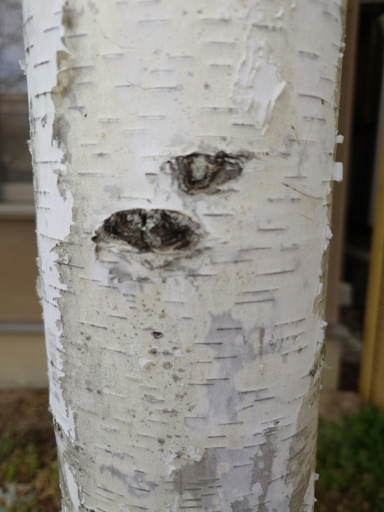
* **the dark knot in bark at [150, 230] camera range:** 9in.
* **sensor-to-oval eye-shaped knot at [205, 170] distance:** 9in.
